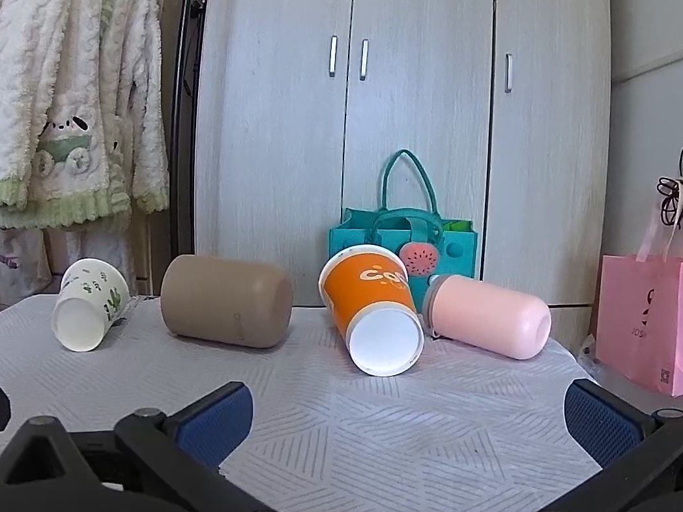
If the picture were rotated 90 degrees clockwise, would the orange paper cup at pixel 372,307 appear above or below the tan cup at pixel 227,302?
Answer: Below.
If the pink cup at pixel 489,316 and the orange paper cup at pixel 372,307 were both pushed rightward across the camera's view, which of the pink cup at pixel 489,316 or the orange paper cup at pixel 372,307 would be in the lead?
Answer: The pink cup.
With the photo rotated by two full turns, is the tan cup at pixel 227,302 to the left or right of the pink cup at pixel 489,316?
Answer: Left.
The pink shopping bag at pixel 651,333 would vanish from the frame earliest under a pan in which direction, right or left?
Answer: Left.
Assuming x increases rightward, does the pink shopping bag at pixel 651,333 have a larger x-coordinate than the image's centre pixel?
Answer: Yes.
